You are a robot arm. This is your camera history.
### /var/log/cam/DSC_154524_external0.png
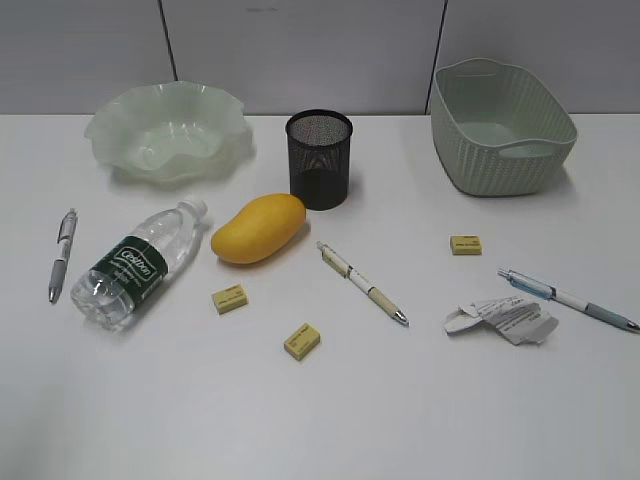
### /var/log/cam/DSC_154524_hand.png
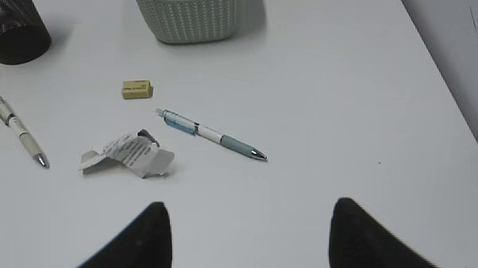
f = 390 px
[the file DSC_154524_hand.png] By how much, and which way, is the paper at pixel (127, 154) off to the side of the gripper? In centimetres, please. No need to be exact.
left: 12cm
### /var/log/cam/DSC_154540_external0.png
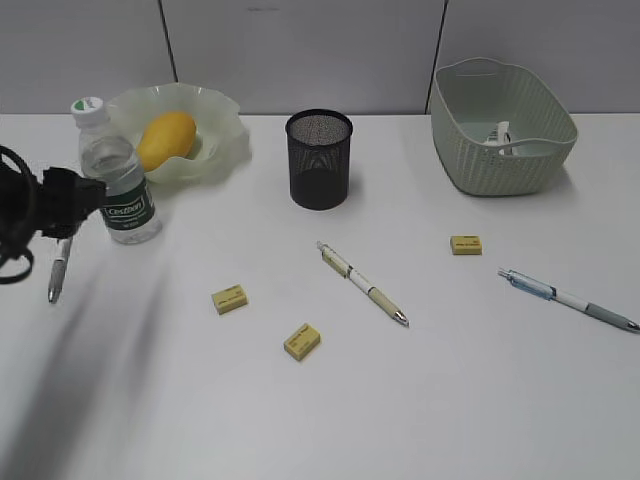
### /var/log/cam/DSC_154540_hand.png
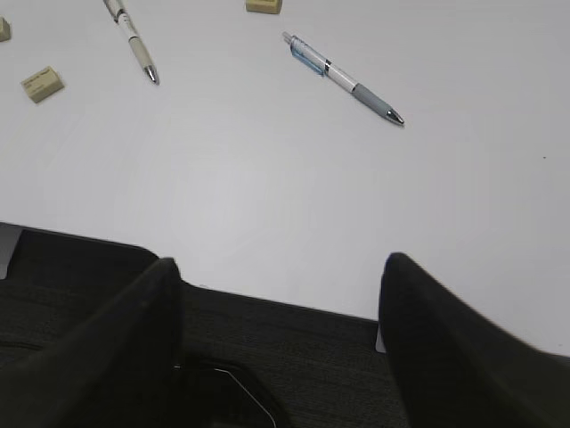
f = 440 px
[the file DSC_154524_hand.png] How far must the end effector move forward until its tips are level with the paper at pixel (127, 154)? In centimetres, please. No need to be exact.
26cm
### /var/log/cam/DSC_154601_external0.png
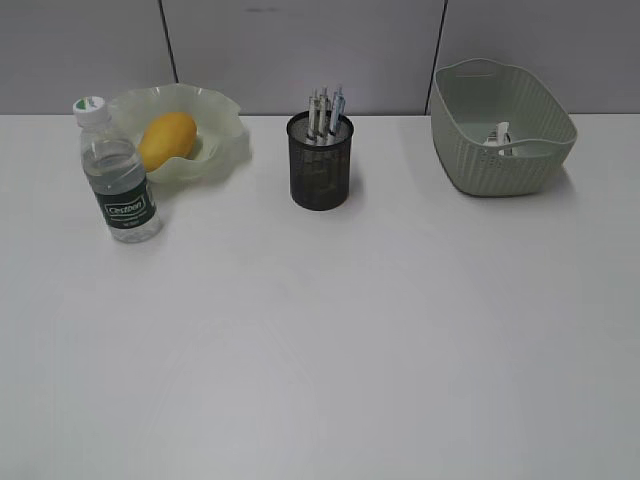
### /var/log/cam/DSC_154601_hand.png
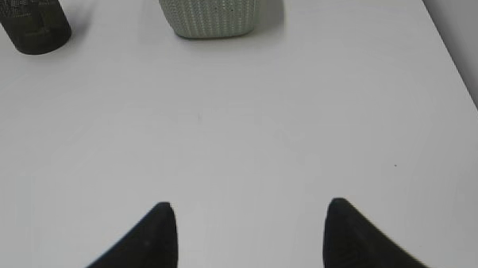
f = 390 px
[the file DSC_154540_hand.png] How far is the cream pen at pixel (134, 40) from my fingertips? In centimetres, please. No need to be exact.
39cm
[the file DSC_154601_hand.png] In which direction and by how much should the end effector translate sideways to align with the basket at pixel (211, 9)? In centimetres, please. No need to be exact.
left: 4cm
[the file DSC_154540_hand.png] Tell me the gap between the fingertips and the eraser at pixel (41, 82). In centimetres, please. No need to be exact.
40cm
